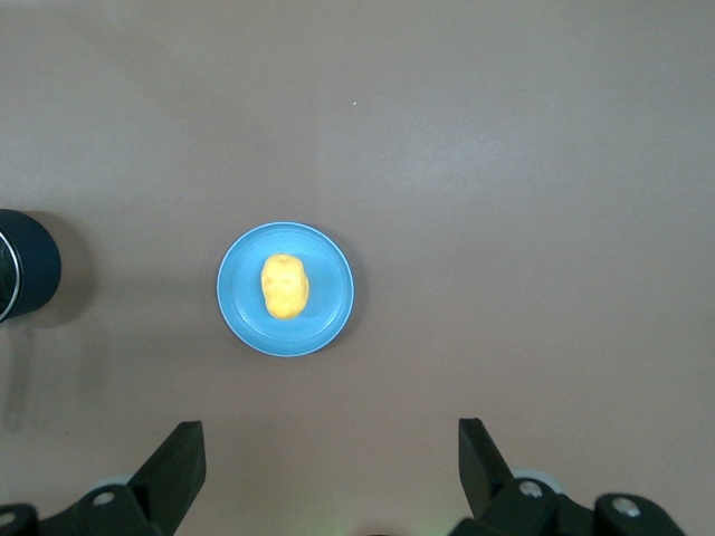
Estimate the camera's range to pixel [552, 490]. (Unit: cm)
The depth at pixel [552, 490] is 10.4 centimetres.
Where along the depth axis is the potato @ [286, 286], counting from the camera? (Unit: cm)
The depth of the potato @ [286, 286] is 58.0 centimetres.
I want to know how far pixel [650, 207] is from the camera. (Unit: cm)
Pixel [650, 207] is at a depth of 61.6 centimetres.
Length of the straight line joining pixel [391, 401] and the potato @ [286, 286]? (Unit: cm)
The distance separating pixel [391, 401] and the potato @ [286, 286] is roughly 24.6 centimetres.
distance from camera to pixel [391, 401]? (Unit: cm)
From the lens, pixel [391, 401] is about 66.3 centimetres away.
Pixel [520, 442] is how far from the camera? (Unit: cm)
Looking through the camera, pixel [520, 442] is about 67.0 centimetres away.
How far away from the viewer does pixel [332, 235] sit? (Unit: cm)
From the lens, pixel [332, 235] is about 63.0 centimetres away.
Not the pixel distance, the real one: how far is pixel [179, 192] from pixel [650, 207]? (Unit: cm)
The distance from pixel [179, 192] to pixel [650, 207] is 68.1 centimetres.
